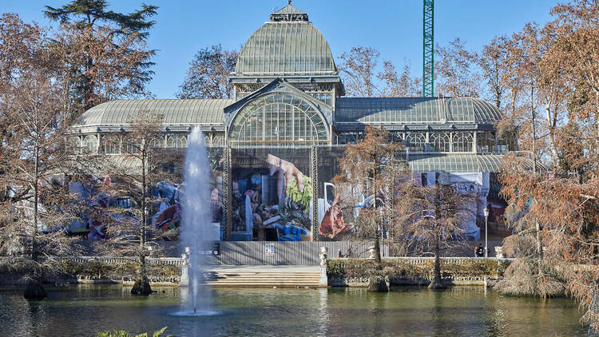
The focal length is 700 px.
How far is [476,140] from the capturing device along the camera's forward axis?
2255 inches

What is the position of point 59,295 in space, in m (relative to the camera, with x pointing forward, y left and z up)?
(37.97, 13.00, -6.86)

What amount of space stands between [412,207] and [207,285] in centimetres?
1318

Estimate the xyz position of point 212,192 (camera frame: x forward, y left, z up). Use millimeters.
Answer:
(52594, 6503, -1768)

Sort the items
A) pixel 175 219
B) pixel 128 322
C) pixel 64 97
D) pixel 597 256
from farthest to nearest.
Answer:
pixel 64 97, pixel 175 219, pixel 128 322, pixel 597 256

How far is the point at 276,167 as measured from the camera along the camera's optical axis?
53531mm

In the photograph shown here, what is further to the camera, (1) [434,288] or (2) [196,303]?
(1) [434,288]

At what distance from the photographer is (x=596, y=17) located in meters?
39.5

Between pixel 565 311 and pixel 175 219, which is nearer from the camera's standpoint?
pixel 565 311

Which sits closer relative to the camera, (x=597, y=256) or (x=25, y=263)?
(x=597, y=256)

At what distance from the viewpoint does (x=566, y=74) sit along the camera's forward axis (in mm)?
36188

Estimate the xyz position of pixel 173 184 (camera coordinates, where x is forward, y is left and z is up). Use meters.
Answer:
(51.72, 9.28, -1.15)

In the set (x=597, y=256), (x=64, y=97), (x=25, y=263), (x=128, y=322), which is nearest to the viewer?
(x=597, y=256)

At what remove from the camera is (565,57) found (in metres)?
37.7

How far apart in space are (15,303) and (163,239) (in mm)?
17385

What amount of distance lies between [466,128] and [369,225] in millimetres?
19719

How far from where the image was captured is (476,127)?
57062 mm

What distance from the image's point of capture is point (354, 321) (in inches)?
1163

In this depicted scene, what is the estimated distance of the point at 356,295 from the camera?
3825cm

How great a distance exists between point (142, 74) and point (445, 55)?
33.5 meters

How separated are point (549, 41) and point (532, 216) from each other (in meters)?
22.3

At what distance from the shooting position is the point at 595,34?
3469cm

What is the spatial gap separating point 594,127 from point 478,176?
12.5 m
